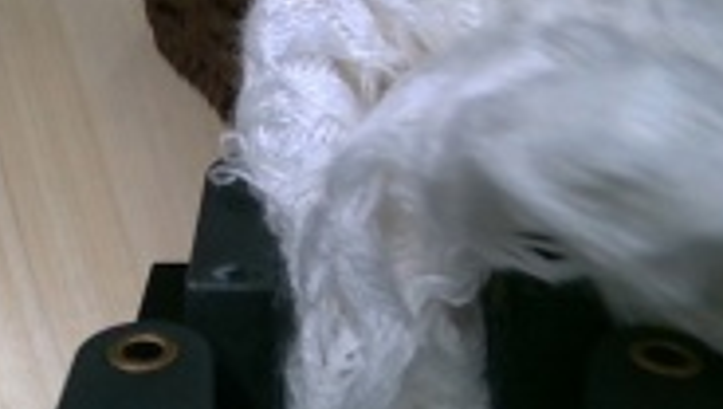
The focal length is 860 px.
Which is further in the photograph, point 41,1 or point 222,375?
point 41,1

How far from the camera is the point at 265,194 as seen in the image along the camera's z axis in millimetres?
84

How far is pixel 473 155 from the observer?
0.071m

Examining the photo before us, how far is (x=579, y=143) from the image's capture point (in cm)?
6.7

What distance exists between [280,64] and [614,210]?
0.035 m

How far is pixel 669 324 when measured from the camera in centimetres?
7.7

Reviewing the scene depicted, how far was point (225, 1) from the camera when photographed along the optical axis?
0.534 feet

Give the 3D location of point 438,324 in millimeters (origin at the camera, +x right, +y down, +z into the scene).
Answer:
(6, 10, 77)

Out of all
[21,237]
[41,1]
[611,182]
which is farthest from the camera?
[41,1]

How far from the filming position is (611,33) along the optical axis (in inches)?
2.77

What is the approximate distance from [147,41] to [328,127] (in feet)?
0.441

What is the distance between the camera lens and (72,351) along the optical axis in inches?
6.37

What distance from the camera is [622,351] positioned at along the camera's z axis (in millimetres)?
73

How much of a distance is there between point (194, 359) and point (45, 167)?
0.127 m

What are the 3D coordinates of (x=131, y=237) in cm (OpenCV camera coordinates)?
(-4.8, 0.7, 17.6)

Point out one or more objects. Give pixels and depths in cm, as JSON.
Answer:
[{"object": "cloth", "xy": [618, 135], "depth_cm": 6.6}]

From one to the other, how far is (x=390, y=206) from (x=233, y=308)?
0.017 m

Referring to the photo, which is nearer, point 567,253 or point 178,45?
point 567,253
